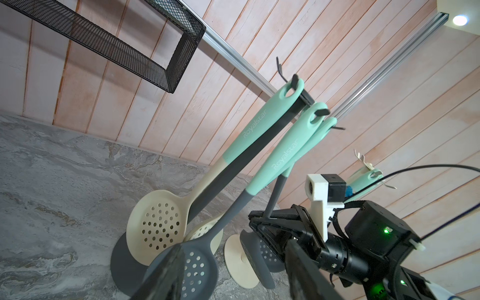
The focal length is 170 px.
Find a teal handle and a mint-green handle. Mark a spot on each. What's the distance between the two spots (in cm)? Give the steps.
Teal handle: pixel (304, 128), depth ≈ 15.4 cm
Mint-green handle: pixel (279, 103), depth ≈ 15.9 cm
Difference across the image ≈ 3.1 cm
Depth difference = 15.9 - 15.4 = 0.5 cm
Distance = sqrt(difference across the image^2 + depth difference^2) = sqrt(3.1^2 + 0.5^2) = 3.1 cm
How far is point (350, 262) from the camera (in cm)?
23.4
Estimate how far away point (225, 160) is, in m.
0.20
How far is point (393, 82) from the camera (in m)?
0.70
